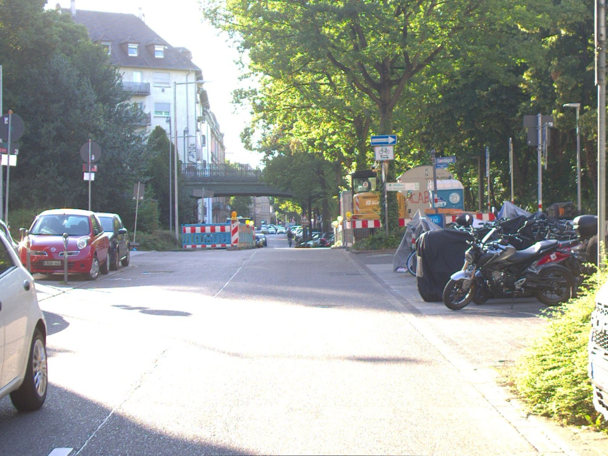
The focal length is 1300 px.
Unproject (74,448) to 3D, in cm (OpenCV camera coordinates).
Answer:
(-144, 137, 815)

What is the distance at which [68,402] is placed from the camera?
10012 mm

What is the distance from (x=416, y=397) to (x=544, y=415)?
1382 millimetres

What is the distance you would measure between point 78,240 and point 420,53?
13.5 metres

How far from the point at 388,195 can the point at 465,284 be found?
27.8m

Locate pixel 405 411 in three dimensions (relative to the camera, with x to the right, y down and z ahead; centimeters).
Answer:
(75, 136, 969)

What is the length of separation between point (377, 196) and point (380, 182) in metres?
0.59

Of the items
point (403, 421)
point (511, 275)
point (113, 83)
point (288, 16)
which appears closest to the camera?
point (403, 421)

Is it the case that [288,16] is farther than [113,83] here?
No

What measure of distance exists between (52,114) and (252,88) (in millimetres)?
9277

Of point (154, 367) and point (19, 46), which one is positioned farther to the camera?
point (19, 46)

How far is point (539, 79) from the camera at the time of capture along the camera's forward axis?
48.4 meters

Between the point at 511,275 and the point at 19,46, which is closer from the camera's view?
the point at 511,275

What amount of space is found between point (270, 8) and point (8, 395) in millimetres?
31475

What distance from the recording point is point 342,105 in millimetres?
52603

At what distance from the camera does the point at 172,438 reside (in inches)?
337

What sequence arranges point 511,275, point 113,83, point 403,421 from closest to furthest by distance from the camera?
point 403,421
point 511,275
point 113,83

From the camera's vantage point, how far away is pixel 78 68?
2269 inches

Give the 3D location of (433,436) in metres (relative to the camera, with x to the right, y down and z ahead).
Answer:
(0.87, 1.39, 8.73)

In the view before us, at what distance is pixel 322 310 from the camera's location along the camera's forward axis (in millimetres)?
18975

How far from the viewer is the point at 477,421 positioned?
9253mm

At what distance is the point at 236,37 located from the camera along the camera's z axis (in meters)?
38.3

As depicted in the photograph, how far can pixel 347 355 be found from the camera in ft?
43.2
